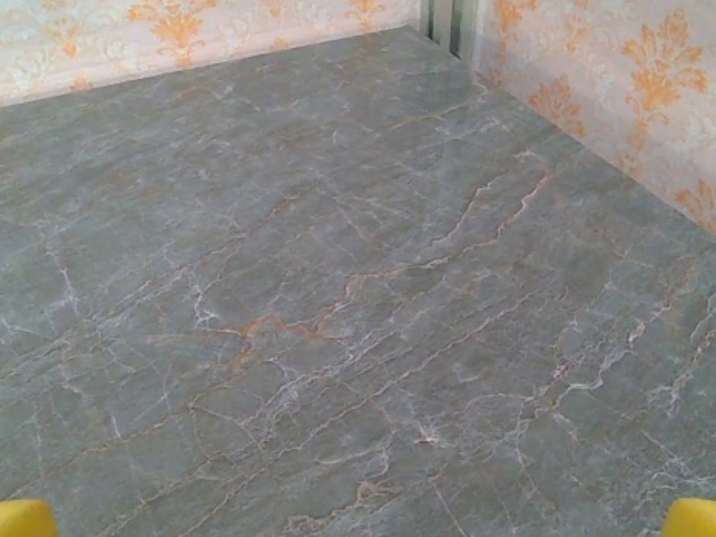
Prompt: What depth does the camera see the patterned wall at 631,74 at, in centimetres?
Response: About 36.0 centimetres.

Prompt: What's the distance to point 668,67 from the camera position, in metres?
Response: The camera is 0.336 metres from point 668,67.

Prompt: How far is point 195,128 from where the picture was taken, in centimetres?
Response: Approximately 36.3 centimetres.

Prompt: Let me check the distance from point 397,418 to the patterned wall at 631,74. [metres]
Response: Estimated: 0.272 metres.

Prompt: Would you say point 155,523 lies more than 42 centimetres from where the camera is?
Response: No

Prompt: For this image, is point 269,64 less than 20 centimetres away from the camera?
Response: No

